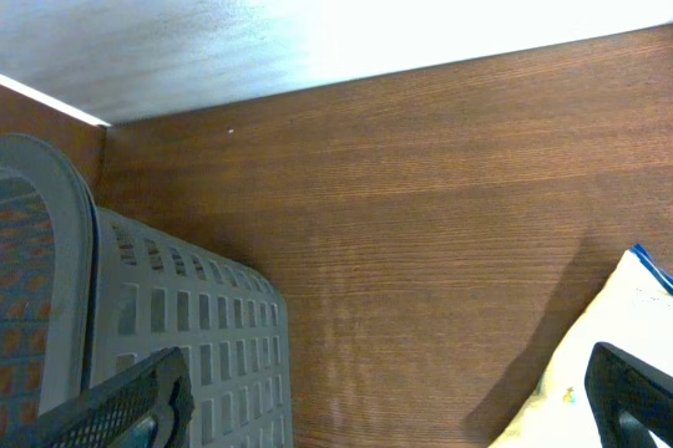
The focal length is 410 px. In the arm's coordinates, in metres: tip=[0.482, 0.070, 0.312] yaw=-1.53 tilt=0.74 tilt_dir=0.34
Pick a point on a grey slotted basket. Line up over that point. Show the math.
Grey slotted basket: at (182, 299)
Going straight down, the gripper lands at: (473, 336)
Offset right in the image ≈ -0.195 m
Offset up in the image ≈ 0.026 m
Image right, in the arm's axes = (cos(yaw), sin(yaw)) = (cos(-1.53), sin(-1.53)) = (0.041, -0.999)
Image up, in the arm's axes = (-sin(yaw), cos(yaw)) = (0.999, 0.041)
Move = offset right × image right + offset up × image up = -0.195 × (0.041, -0.999) + 0.026 × (0.999, 0.041) = (0.018, 0.196) m
New position = tip + move = (0.482, 0.070) + (0.018, 0.196) = (0.500, 0.266) m
Length of the move = √(0.018² + 0.196²) = 0.197 m
Lined up before the move (within 0.02 m)? 0.197 ≥ 0.02, so no
